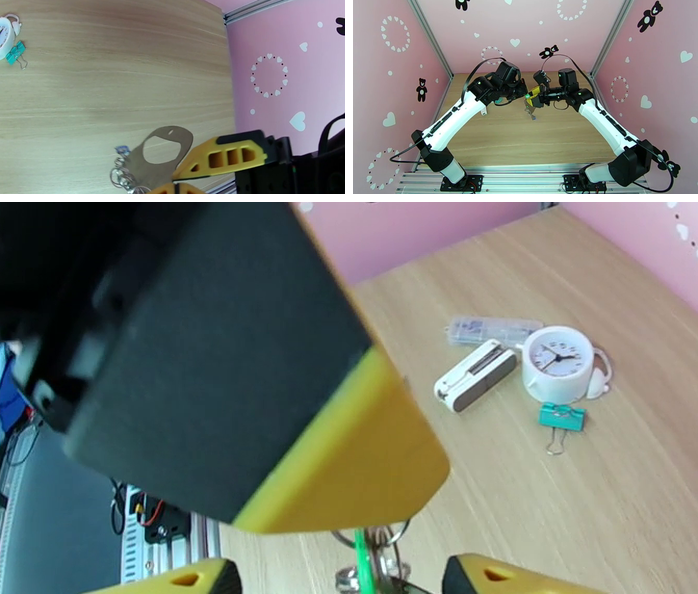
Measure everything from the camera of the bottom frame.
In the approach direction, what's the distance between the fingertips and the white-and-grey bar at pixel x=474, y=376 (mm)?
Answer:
366 mm
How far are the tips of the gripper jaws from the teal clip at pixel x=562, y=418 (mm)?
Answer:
408 mm
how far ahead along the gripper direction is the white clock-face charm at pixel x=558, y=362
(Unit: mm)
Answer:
340 mm
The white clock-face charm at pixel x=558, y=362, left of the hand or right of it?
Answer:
right
